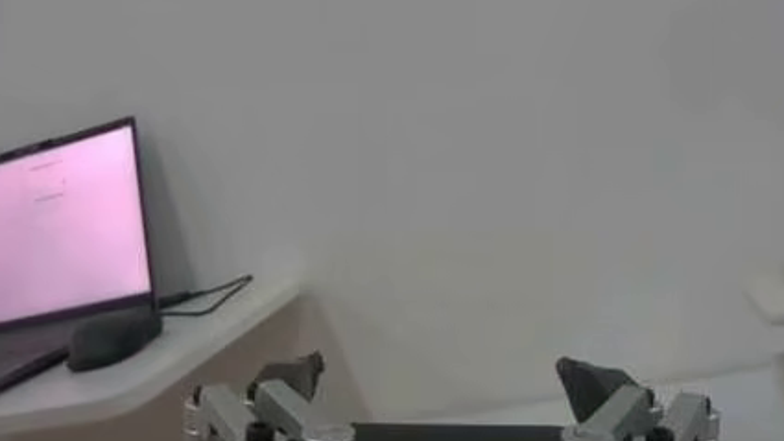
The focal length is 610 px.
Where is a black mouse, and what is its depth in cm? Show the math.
Pixel: (111, 336)
Opposite edges: (69, 351), (161, 326)
Size in the image = √((161 - 69)² + (351 - 326)²) = 95 px
Physical size ≈ 8.8 cm
Depth = focal length × physical size / size in the image = 610 × 8.8 / 95 = 56.5 cm
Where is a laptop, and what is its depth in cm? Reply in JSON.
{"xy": [41, 244], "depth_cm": 79.9}
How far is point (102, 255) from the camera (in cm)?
77.4
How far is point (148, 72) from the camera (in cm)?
78.4
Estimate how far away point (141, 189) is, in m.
0.77
